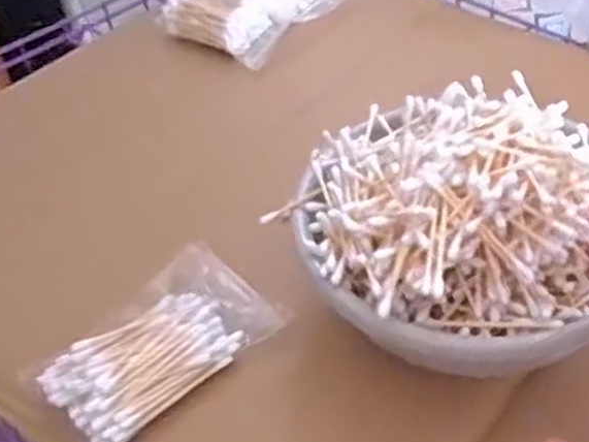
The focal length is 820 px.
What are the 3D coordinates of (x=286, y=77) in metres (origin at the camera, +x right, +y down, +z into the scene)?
(-0.004, -0.109, 0.646)

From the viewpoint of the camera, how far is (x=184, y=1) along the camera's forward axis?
0.68 meters

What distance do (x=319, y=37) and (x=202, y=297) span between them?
28.6 cm

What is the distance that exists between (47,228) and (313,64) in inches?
8.95

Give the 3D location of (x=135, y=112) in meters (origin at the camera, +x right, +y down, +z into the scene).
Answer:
(-0.114, -0.080, 0.647)

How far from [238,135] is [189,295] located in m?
0.19

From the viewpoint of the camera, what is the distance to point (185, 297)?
457 mm

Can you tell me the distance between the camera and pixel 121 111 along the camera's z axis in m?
0.65

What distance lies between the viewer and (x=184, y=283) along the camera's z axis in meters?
0.47

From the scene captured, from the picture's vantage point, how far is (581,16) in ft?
2.87

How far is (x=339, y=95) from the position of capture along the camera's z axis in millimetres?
634

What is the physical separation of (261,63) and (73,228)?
0.619ft

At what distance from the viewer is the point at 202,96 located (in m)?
0.65

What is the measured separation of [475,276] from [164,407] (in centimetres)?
16.5

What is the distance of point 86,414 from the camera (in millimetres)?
410

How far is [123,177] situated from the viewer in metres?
0.60

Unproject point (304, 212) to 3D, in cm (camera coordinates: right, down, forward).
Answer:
(0.6, -0.4, 42.6)

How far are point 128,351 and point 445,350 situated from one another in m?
0.16
